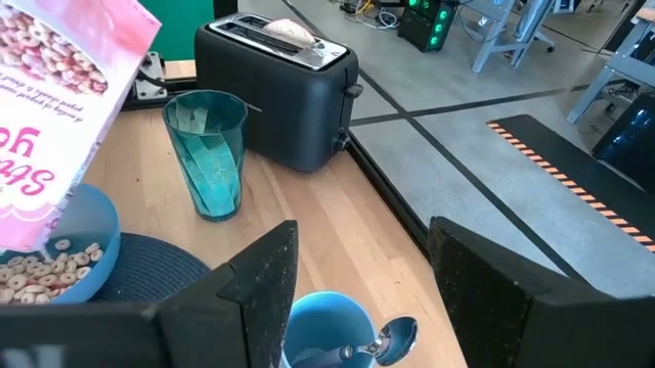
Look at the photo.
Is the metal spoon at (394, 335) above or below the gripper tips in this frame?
Below.
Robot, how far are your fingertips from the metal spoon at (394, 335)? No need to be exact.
0.16 metres.
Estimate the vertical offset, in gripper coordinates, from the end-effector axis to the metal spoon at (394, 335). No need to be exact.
Down 0.13 metres.
